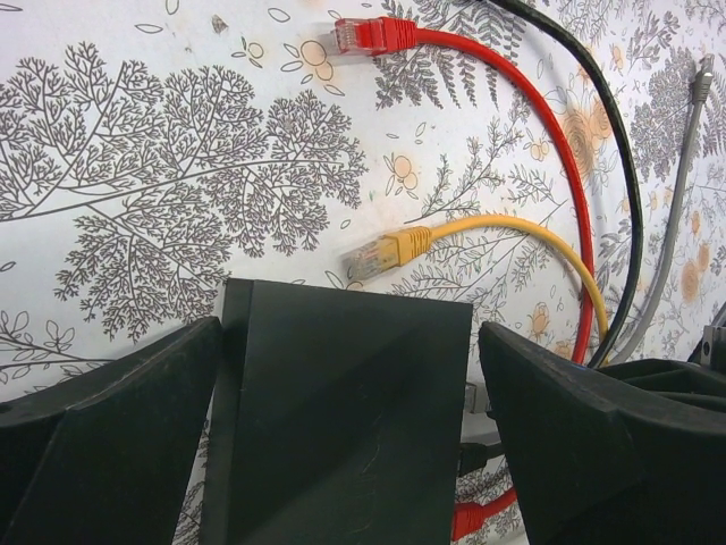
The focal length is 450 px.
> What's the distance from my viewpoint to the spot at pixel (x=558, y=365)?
102 mm, roughly.
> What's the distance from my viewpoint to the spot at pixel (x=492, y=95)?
235 mm, roughly.
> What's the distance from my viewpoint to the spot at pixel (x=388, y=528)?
165 mm, roughly.
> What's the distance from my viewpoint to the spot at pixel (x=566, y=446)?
89 mm, roughly.
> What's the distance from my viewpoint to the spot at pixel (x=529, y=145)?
255 mm, roughly.
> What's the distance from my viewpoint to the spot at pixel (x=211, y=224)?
152 mm, roughly.
